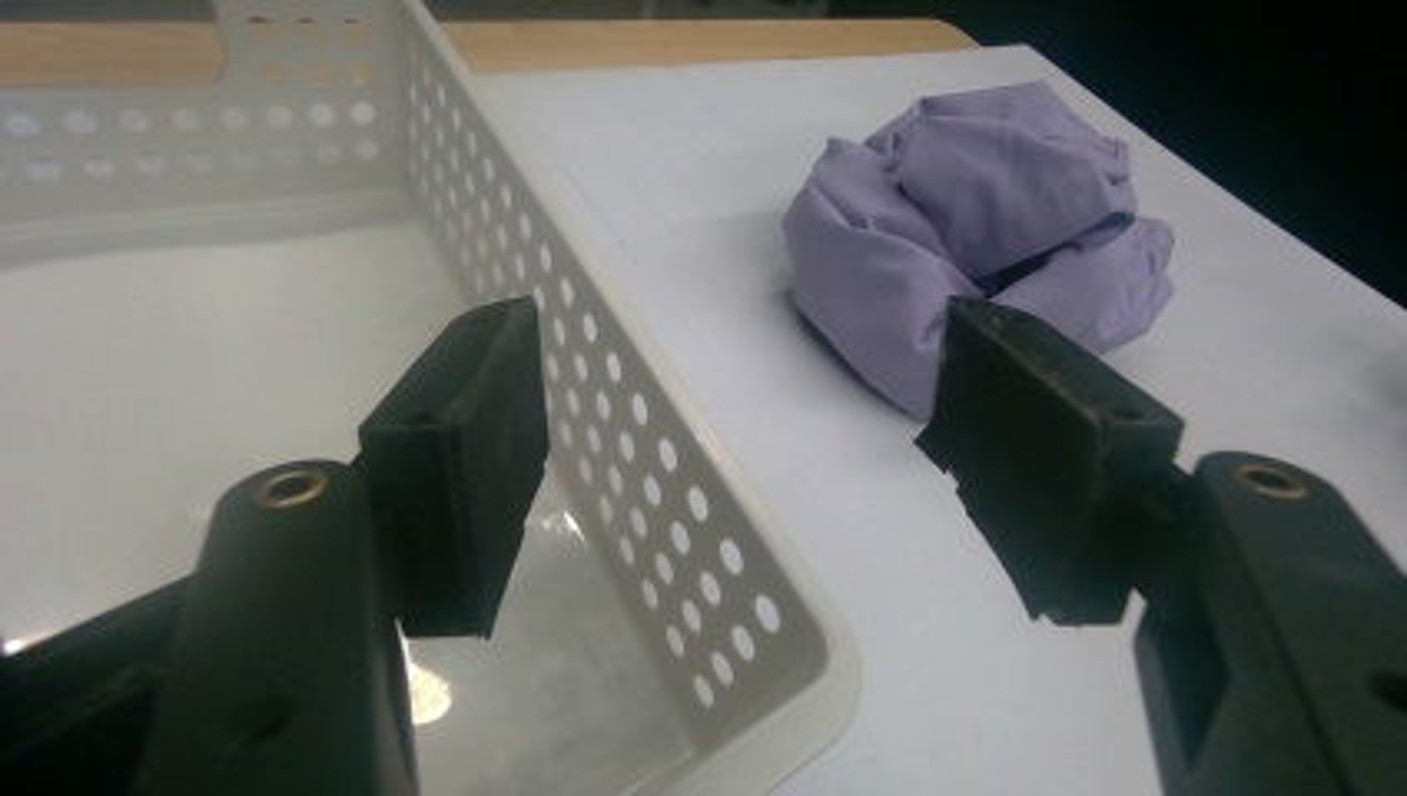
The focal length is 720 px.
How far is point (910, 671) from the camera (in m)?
0.23
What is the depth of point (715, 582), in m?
0.17
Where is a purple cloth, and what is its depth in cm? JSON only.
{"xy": [980, 203], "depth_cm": 27.8}
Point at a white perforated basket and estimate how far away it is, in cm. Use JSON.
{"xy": [260, 220], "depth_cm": 28.7}
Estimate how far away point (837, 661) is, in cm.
13.9
